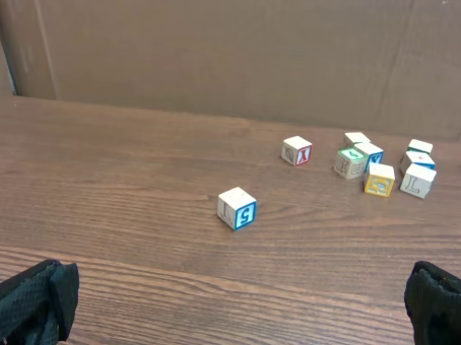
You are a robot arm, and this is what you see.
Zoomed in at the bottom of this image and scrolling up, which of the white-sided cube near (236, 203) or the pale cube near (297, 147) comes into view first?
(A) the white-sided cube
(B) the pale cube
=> (A)
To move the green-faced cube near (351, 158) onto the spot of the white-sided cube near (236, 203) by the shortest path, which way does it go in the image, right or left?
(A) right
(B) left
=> (B)
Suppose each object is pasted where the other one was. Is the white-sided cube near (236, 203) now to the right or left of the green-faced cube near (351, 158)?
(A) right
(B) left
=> (A)
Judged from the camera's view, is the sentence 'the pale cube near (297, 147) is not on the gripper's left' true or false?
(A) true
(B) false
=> (A)
